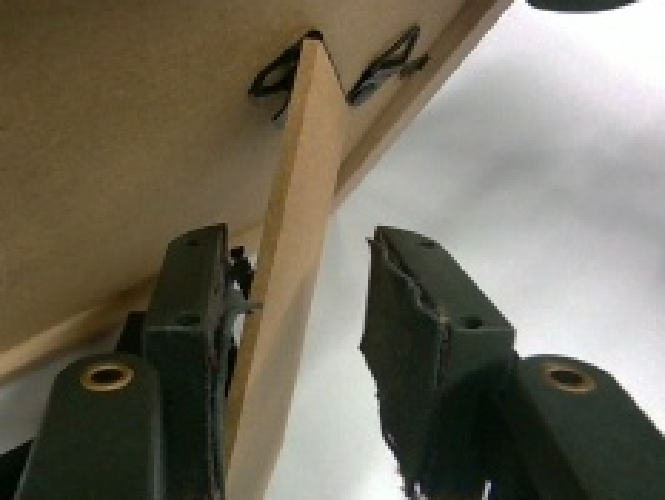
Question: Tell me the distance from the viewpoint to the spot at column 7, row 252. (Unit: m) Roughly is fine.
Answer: approximately 0.10 m

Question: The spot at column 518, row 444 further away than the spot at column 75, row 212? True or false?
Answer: false

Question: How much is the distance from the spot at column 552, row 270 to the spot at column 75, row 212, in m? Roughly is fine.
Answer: approximately 0.16 m

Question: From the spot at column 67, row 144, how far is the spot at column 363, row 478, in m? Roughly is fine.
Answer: approximately 0.10 m

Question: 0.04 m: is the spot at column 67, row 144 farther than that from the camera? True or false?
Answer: true

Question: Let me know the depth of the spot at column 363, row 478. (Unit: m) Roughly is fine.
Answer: approximately 0.15 m

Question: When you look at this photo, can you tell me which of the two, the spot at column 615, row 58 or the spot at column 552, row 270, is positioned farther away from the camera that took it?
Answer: the spot at column 615, row 58

